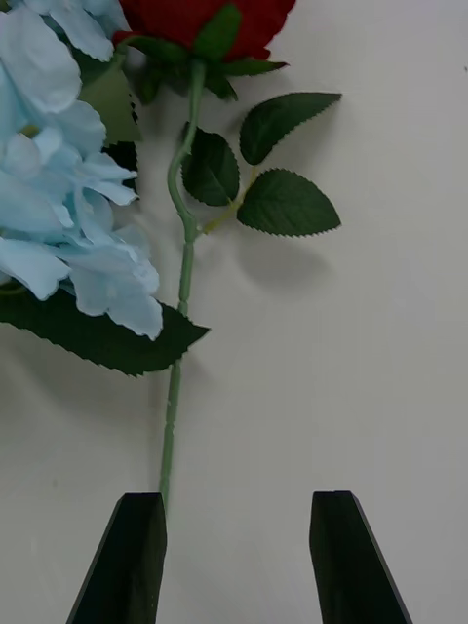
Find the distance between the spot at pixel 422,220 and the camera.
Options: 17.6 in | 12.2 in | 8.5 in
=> 8.5 in
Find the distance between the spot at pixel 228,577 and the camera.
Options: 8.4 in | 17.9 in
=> 8.4 in
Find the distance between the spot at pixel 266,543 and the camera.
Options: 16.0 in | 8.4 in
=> 8.4 in
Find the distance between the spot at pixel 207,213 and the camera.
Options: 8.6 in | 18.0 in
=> 8.6 in
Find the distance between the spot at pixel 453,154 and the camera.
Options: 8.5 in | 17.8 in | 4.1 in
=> 8.5 in
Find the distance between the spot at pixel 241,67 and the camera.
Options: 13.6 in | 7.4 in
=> 7.4 in
